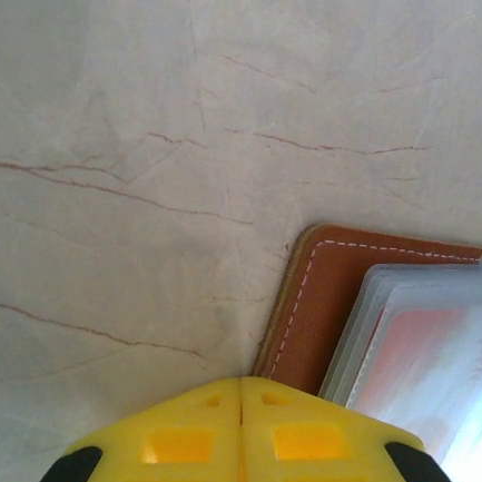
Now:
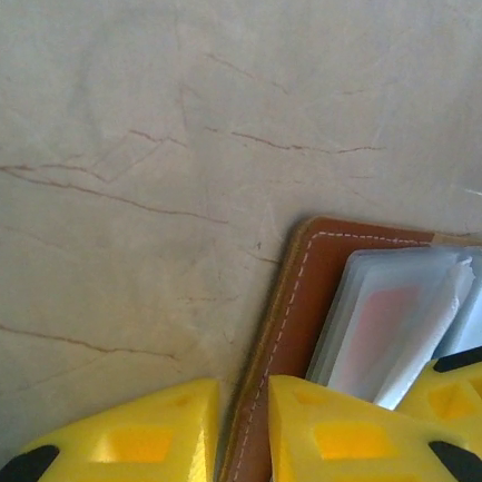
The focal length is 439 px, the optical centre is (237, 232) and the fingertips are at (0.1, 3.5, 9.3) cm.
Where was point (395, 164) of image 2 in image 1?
[444, 164]
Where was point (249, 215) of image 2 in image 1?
[275, 216]
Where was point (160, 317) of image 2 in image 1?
[183, 314]
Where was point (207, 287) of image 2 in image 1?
[231, 287]
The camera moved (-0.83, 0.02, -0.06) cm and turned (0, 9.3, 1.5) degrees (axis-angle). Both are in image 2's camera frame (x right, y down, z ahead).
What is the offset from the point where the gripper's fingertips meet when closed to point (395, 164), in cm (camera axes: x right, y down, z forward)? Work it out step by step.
In image 1: (444, 164)
Lens distortion: small
Corrected for the turn = (444, 164) rotated by (0, -9.3, -1.5) degrees = (361, 164)
Parallax in x = 361 - 395 = -34 px
Pixels from centre = 361 - 237 = 124 px
Depth = (focal length * move right - pixels from centre * move ahead) / parallax = (439 * (-0.83) - 124 * (-0.06)) / (-34) = (-364.37 - (-7.44)) / (-34) = -356.93 / (-34) = 10.5 cm
Right of the camera = (x - centre x) * depth / focal length = (395 - 237) * 10.5 / 439 = 3.8 cm
Down from the camera = (y - centre y) * depth / focal length = (164 - 232) * 10.5 / 439 = -1.6 cm
From the fingertips = (right, down, depth) - fingertips = (3.8, -1.6, 10.5) - (0.1, 3.5, 9.3) = (3.7, -5.1, 1.2) cm
Is that point where the fingertips would close? no
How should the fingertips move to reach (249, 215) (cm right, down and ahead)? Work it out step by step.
In image 1: (275, 216)
Lens distortion: small
Corrected for the turn = (275, 216) rotated by (0, -9.3, -1.5) degrees = (203, 216)
Parallax in x = 203 - 249 = -46 px
Pixels from centre = 203 - 237 = -34 px
Depth = (focal length * move right - pixels from centre * move ahead) / parallax = (439 * (-0.83) - (-34) * (-0.06)) / (-46) = (-364.37 - 2.04) / (-46) = -366.41 / (-46) = 8.0 cm
Right of the camera = (x - centre x) * depth / focal length = (249 - 237) * 8.0 / 439 = 0.2 cm
Down from the camera = (y - centre y) * depth / focal length = (215 - 232) * 8.0 / 439 = -0.3 cm
From the fingertips = (right, down, depth) - fingertips = (0.2, -0.3, 8.0) - (0.1, 3.5, 9.3) = (0.1, -3.8, -1.3) cm
Is that point where the fingertips would close? no
